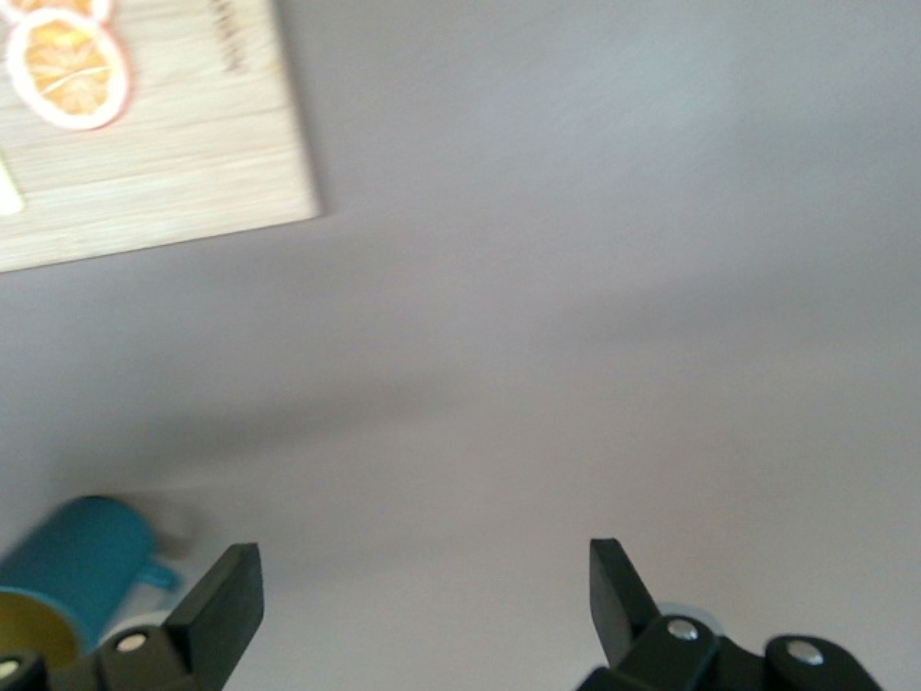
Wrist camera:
Q1. How far away from the fingertips is the mug near column 75, row 567? Measure in centimeters. A rough figure will do. Tell me briefly.
A1. 28 centimetres away.

